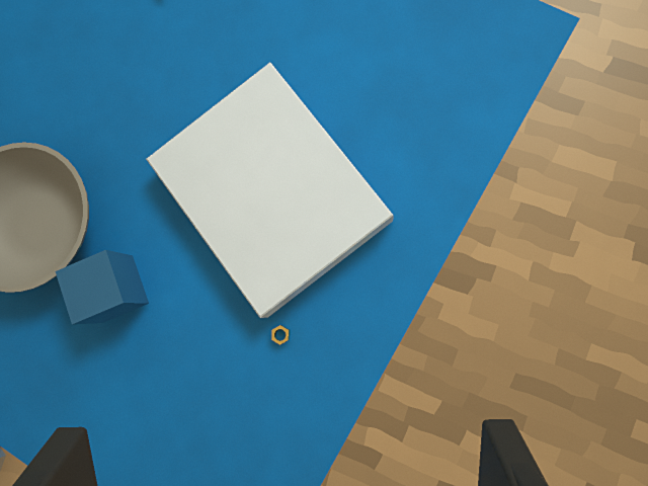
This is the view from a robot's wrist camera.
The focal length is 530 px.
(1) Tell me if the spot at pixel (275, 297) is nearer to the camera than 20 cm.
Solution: No.
